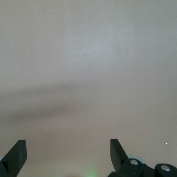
Between the spot at pixel column 113, row 37 and the spot at pixel column 158, row 160, which is at greater depth? Format: JSON
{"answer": "spot at pixel column 158, row 160"}
How far do you reckon the spot at pixel column 65, row 43 is from the spot at pixel column 176, row 86 (centimeters)? Format: JSON
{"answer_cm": 52.3}
How distant is the spot at pixel column 158, row 160 from the spot at pixel column 67, row 99 (centimeters)? Format: JSON
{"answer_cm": 53.3}
For the spot at pixel column 65, row 43 and the spot at pixel column 117, row 157, how much farther from the camera is the first (centimeters)? Format: JSON
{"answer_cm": 47.0}
Determine whether the spot at pixel column 176, row 86 is located at a distance greater than 90 centimetres from the camera. Format: JSON
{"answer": false}
What is the distance between the camera and the spot at pixel column 11, row 98 (centimeters)? Format: JSON
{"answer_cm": 61.0}
